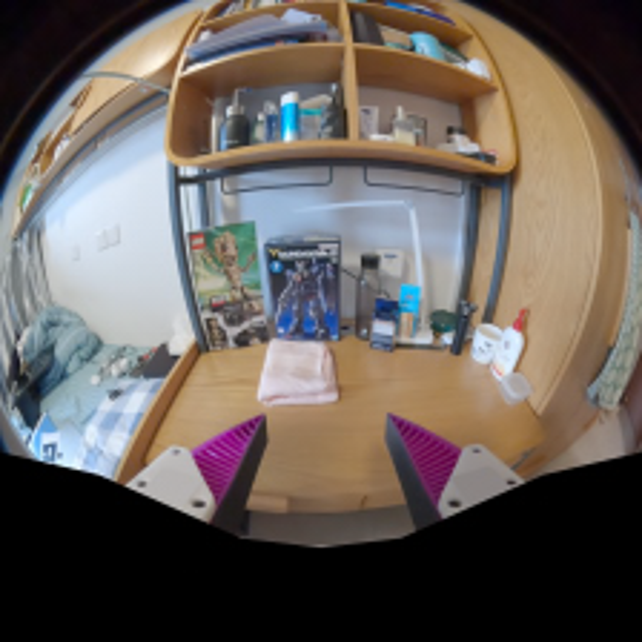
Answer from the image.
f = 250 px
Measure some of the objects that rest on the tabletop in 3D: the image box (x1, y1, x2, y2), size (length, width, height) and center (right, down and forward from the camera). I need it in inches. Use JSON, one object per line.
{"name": "pink folded towel", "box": [258, 338, 338, 407], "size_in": [7.1, 6.9, 2.2], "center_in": [-2.1, 4.9, 24.0]}

